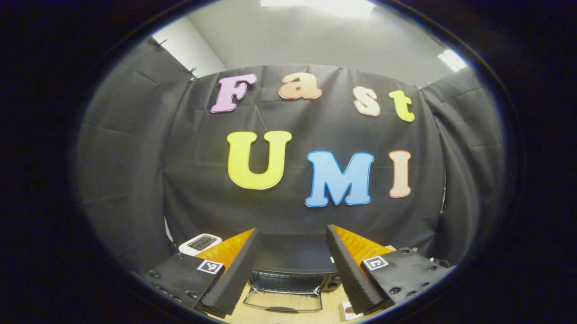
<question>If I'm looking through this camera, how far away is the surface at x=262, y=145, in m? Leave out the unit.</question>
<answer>0.758</answer>
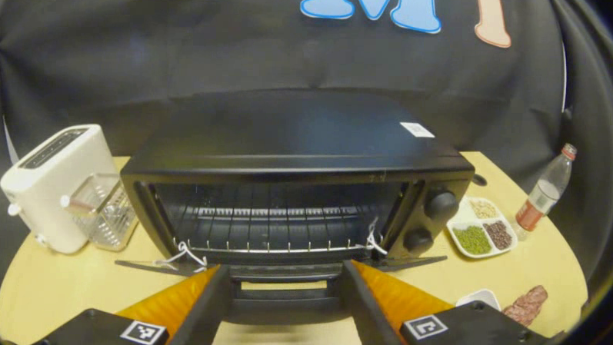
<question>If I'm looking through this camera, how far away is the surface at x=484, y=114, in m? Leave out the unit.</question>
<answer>0.572</answer>
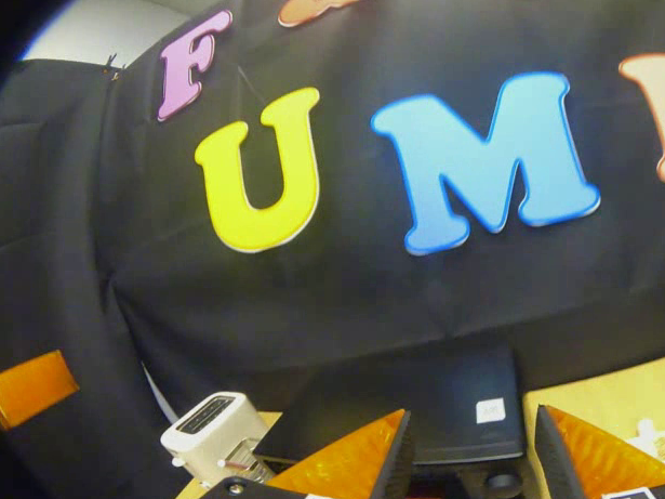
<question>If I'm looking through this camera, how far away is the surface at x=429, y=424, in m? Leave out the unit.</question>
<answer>0.336</answer>
